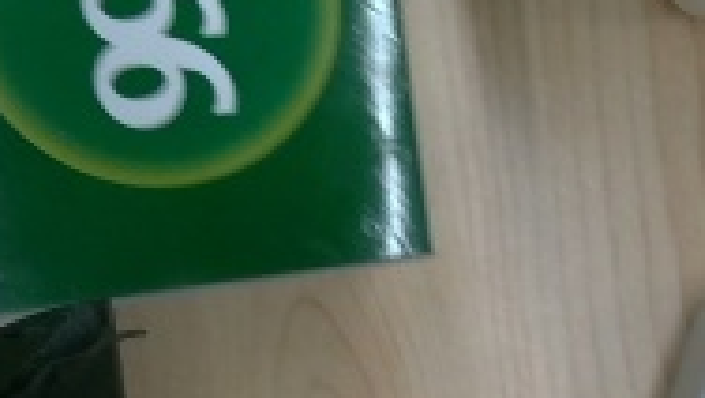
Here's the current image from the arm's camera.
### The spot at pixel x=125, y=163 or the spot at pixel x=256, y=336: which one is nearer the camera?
the spot at pixel x=125, y=163

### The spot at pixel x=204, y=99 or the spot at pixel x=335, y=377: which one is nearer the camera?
the spot at pixel x=204, y=99

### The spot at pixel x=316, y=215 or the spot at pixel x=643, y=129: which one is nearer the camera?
the spot at pixel x=316, y=215

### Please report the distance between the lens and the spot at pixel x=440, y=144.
20.6 centimetres

